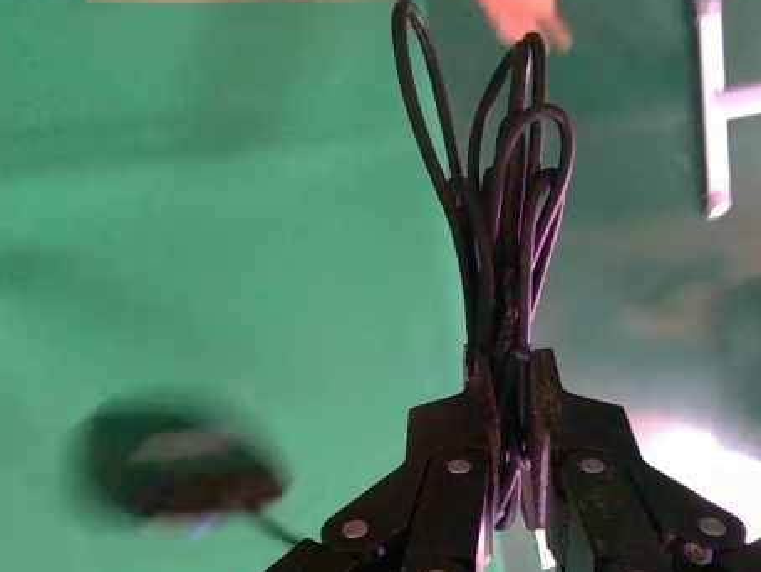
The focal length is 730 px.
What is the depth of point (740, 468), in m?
0.66
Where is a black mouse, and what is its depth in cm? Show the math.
Pixel: (180, 462)
Endpoints: (76, 446), (286, 478)
Size in pixels = √((286 - 76)² + (478 - 446)²) = 212 px
Real size ≈ 11.1 cm
Distance = focal length · real size / size in pixels = 730 · 11.1 / 212 = 38.2 cm
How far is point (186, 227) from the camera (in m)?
0.38
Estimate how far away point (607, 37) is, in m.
0.52
